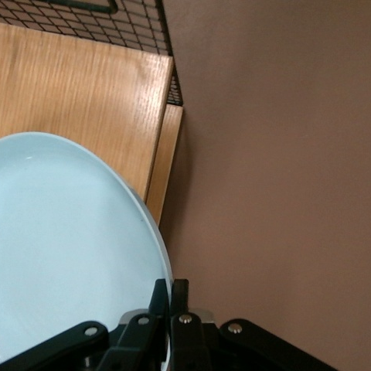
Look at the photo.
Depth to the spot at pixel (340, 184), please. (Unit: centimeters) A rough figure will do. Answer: Around 37 cm.
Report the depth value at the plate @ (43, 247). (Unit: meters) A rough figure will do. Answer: About 0.19 m from the camera.
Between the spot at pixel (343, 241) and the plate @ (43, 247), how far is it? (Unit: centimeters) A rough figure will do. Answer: My estimate is 35 cm.
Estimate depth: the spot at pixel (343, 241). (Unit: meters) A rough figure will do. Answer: Roughly 0.37 m.
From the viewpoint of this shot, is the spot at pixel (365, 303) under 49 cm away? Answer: yes
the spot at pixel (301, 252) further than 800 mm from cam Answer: no
